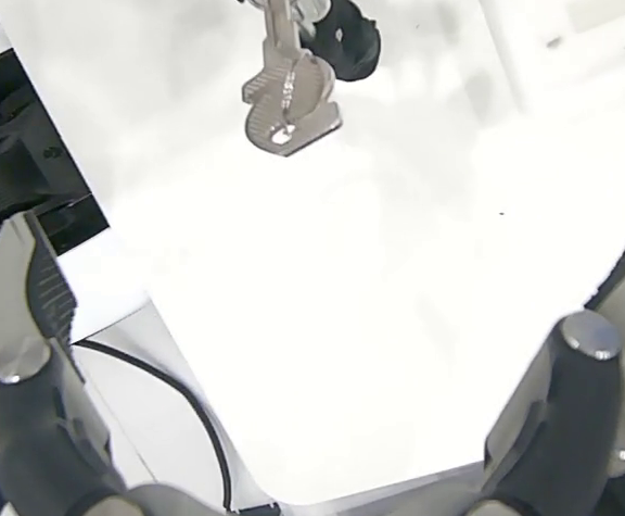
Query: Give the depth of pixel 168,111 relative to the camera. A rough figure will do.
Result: Around 455 millimeters
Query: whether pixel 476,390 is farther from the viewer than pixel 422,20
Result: Yes
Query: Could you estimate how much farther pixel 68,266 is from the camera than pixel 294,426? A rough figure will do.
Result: Around 256 millimeters
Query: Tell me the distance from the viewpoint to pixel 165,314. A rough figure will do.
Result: Around 538 millimeters
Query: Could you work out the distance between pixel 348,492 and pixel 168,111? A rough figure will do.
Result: Around 434 millimeters
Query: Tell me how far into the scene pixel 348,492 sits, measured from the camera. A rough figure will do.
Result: Around 585 millimeters
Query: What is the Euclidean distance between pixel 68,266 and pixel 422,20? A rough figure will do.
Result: Around 665 millimeters
